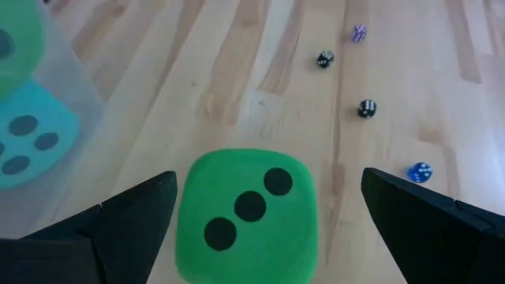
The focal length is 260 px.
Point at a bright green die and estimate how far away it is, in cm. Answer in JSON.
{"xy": [245, 214], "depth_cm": 13.9}
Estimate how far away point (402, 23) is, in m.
0.339
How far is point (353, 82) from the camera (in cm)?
28.8
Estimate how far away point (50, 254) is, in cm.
4.7
